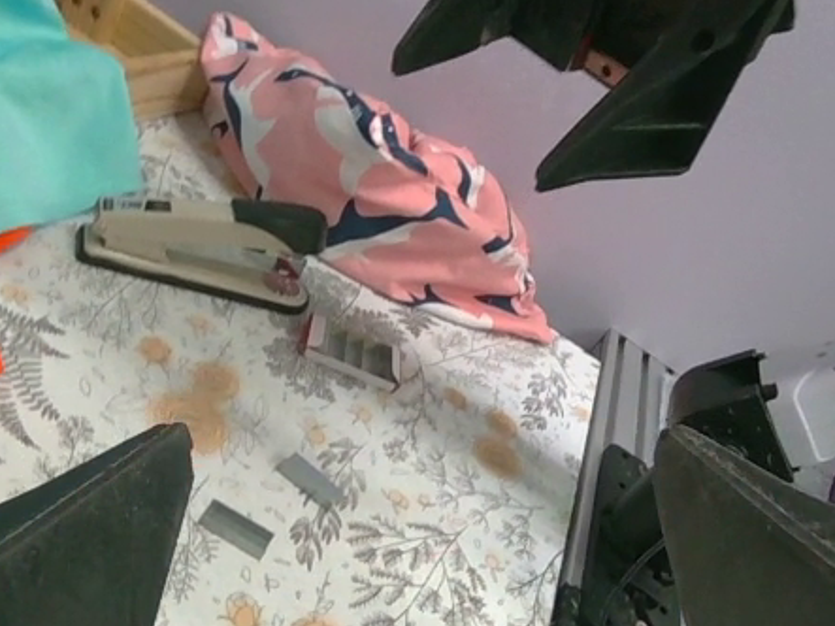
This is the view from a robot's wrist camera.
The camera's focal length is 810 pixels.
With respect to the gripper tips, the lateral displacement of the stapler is 14.1 centimeters to the left.
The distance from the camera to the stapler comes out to 52.9 centimeters.
